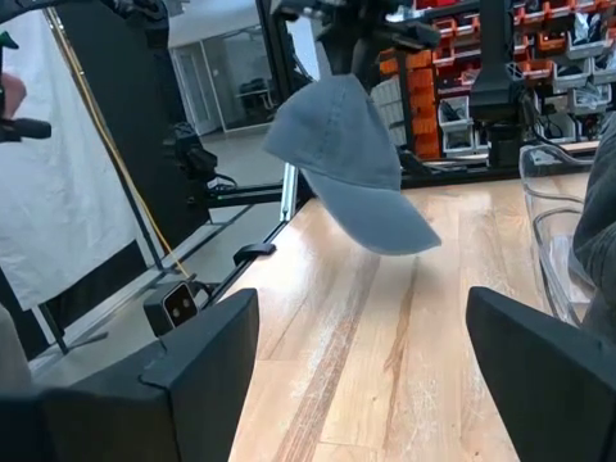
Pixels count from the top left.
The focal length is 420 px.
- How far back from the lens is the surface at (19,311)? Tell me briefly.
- 217.7 cm from the camera.
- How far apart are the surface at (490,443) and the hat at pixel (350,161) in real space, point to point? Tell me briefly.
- Around 27.6 cm, point to point.
